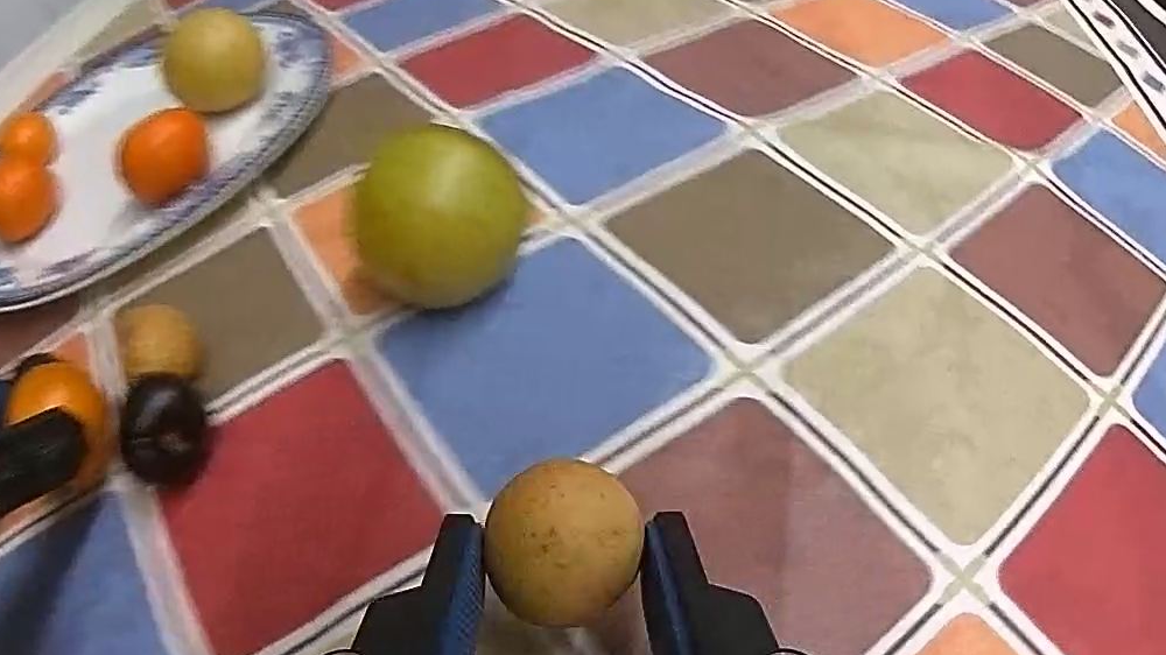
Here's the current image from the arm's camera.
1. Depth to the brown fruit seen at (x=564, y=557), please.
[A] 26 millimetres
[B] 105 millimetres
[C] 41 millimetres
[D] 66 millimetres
B
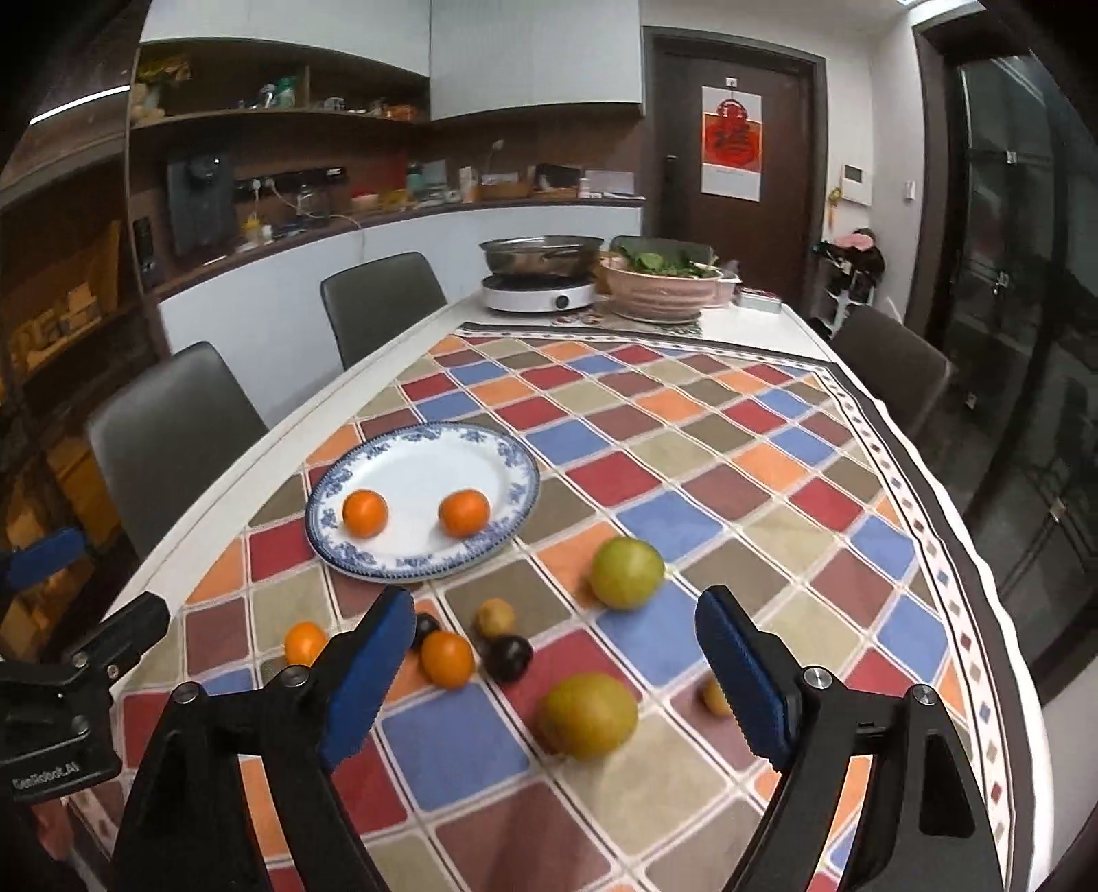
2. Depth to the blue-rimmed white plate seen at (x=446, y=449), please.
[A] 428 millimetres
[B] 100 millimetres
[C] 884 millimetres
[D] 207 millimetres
A
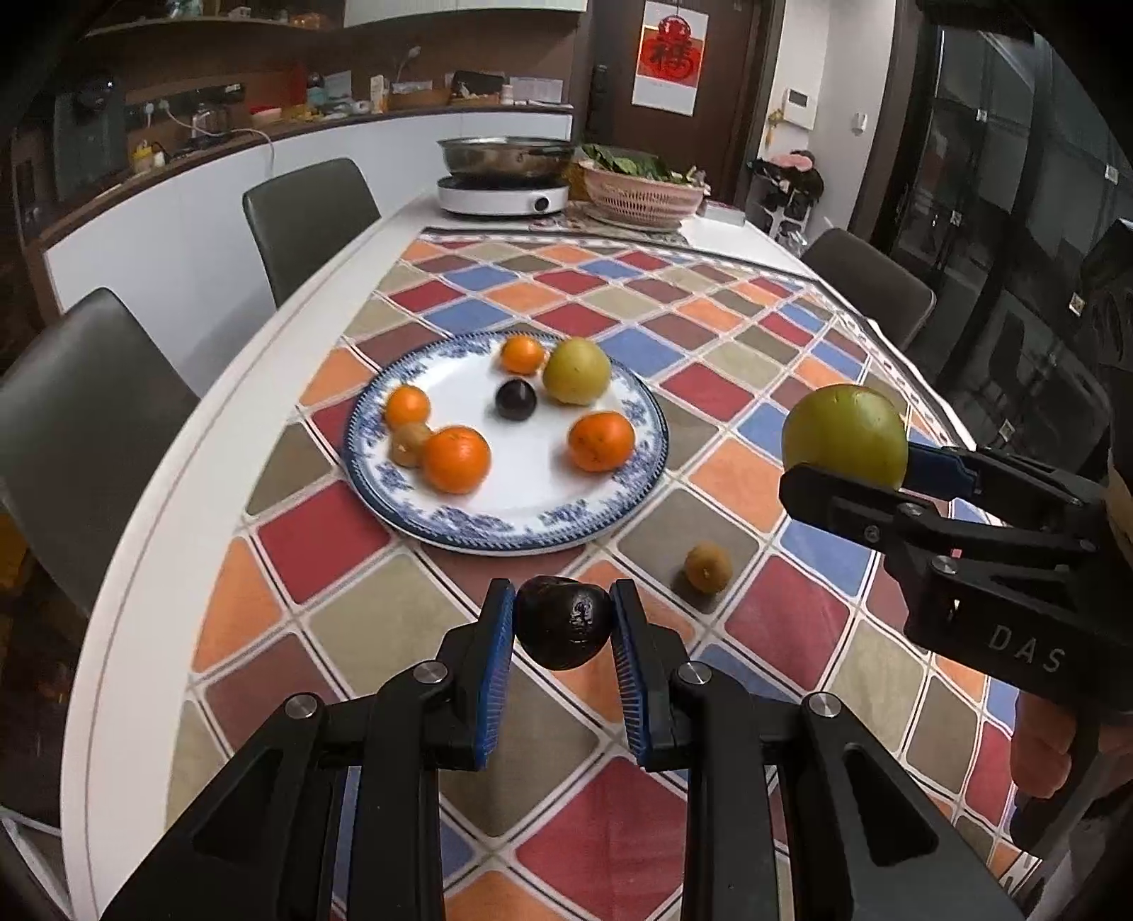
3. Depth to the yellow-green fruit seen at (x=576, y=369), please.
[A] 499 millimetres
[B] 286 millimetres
B
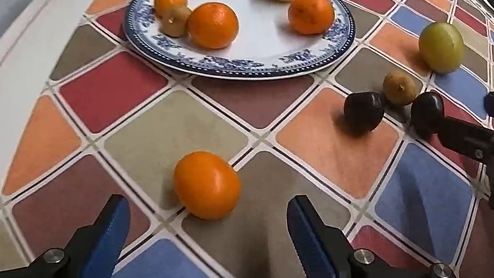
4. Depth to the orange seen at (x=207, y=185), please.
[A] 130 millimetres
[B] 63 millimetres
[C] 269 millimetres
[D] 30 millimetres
A
